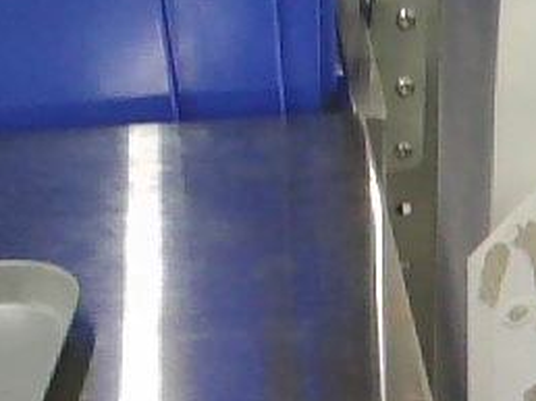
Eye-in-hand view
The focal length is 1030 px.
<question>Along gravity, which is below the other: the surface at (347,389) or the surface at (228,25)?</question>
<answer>the surface at (347,389)</answer>
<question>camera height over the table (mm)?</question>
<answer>222 mm</answer>
